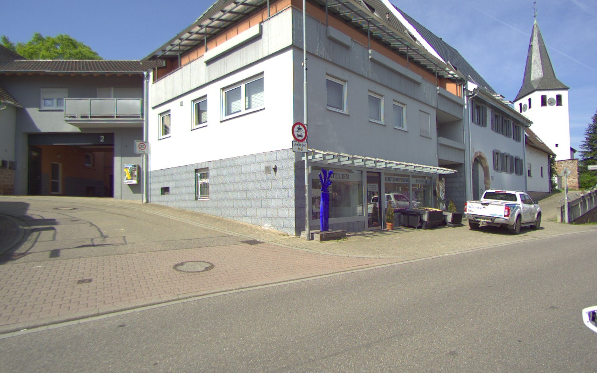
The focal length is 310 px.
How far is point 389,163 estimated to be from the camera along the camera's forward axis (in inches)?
479

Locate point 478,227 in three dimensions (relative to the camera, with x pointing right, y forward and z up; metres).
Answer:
(7.87, 13.52, -1.65)

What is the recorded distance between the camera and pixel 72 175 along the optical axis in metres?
21.0

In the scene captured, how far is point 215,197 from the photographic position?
40.0 ft

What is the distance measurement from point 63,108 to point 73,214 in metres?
8.56

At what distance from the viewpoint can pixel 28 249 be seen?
656 cm

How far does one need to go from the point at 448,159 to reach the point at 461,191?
7.34ft

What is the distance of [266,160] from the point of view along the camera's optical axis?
10.4 metres

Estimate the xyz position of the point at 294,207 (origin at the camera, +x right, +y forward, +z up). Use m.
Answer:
(-0.21, 9.59, -0.57)

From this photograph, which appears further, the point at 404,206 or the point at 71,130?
the point at 71,130

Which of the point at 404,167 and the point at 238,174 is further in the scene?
the point at 404,167

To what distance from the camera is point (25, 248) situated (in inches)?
261

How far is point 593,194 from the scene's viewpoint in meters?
25.7

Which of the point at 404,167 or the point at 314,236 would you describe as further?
the point at 404,167

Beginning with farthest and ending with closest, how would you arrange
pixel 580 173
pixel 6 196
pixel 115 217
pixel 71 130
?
1. pixel 580 173
2. pixel 71 130
3. pixel 6 196
4. pixel 115 217

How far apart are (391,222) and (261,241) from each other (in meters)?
6.57

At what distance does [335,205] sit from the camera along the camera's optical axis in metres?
13.1

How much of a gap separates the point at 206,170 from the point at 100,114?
781 centimetres

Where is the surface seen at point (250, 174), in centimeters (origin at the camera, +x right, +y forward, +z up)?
(-180, 1089, 49)

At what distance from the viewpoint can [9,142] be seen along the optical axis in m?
16.3

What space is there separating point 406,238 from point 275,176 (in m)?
4.74

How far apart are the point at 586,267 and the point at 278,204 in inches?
303

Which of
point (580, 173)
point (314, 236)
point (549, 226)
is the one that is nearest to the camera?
point (314, 236)
